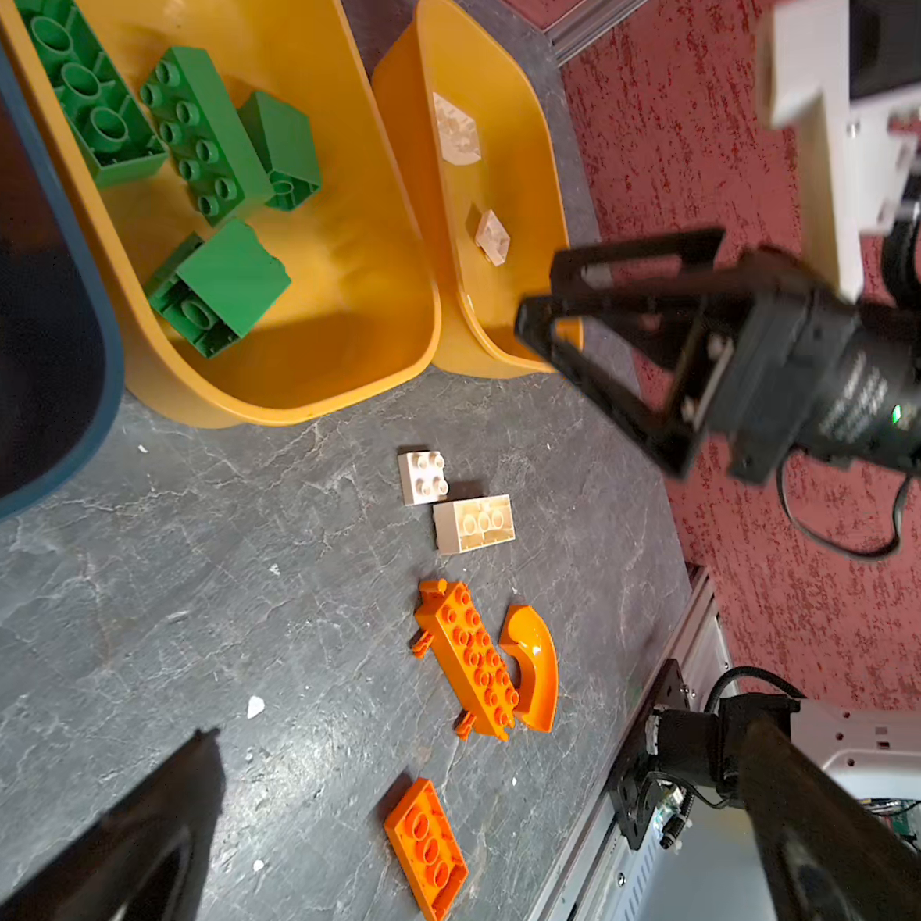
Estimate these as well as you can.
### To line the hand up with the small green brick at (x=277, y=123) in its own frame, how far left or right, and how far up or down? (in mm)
Go 105 millimetres to the left and 109 millimetres up.

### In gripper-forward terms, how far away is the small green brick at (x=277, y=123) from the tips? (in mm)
251 millimetres forward.

